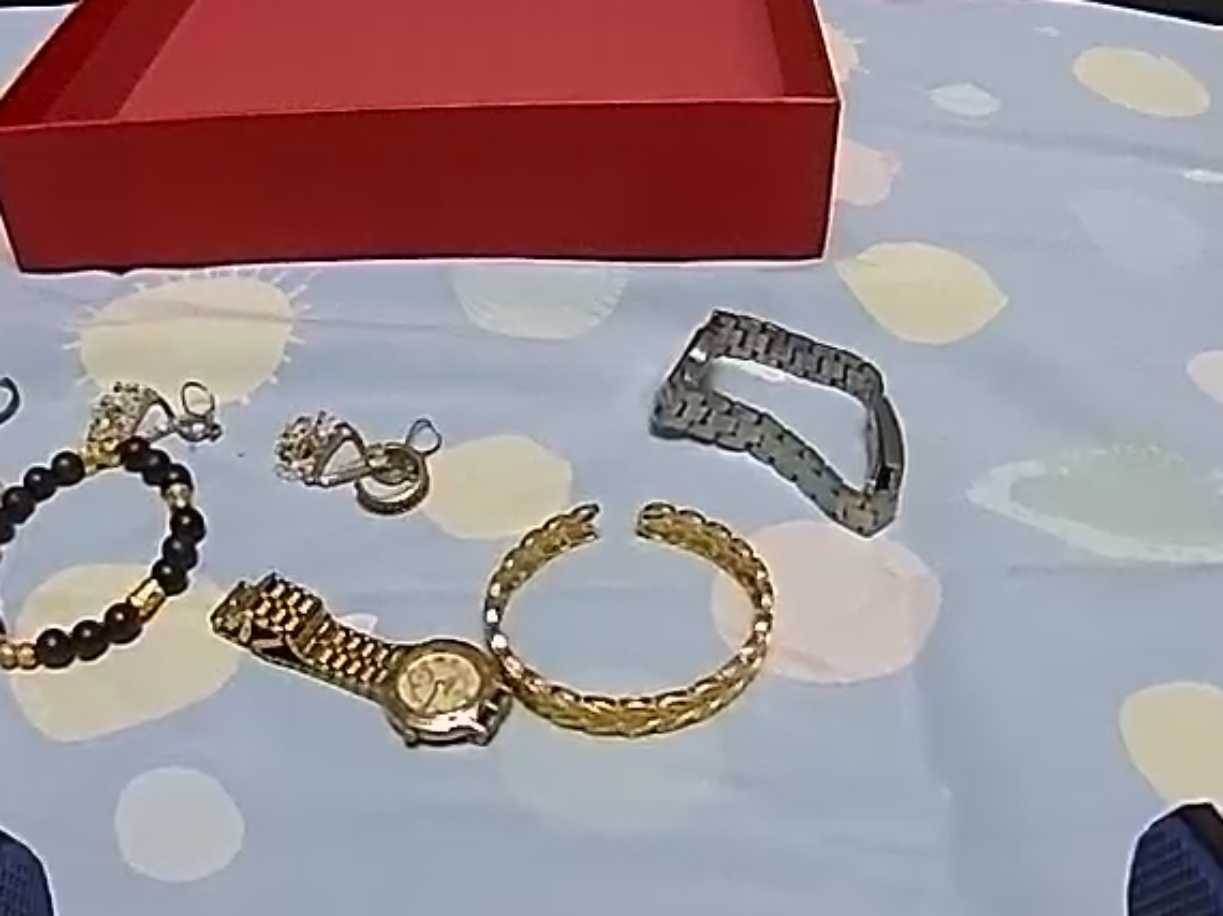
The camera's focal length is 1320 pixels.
If the camera image is displayed rotated a half-turn, which side, right or left, would the steel watch @ column 784, row 421 be on relative to the gold watch @ column 376, row 661? Answer in JSON. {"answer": "left"}
Which way should I push the steel watch @ column 784, row 421 to get it farther from the gold watch @ column 376, row 661: right or left, from the camera's view? Answer in JSON. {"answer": "right"}
